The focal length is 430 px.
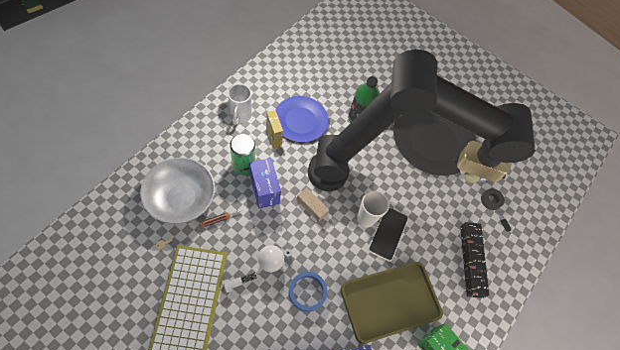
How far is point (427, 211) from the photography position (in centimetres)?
123.6

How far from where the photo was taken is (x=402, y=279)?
113.8cm

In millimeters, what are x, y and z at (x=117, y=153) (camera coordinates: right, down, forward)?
(-847, -96, 1908)

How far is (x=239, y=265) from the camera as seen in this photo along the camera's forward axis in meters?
1.110

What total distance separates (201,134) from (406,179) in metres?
0.616

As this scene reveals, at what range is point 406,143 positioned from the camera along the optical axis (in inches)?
52.01

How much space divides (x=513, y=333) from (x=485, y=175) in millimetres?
1006

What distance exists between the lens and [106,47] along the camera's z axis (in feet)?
7.078

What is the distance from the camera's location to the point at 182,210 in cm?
115.4

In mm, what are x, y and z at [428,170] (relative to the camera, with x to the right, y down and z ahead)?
(349, -14, 1280)

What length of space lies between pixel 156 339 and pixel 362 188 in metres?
0.658

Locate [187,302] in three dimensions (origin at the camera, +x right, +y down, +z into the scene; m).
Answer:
(-0.295, 0.308, 1.039)

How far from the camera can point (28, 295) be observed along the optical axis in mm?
1023

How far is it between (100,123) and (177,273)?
1.190 m

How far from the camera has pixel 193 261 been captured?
1085mm

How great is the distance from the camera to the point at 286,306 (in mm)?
1077
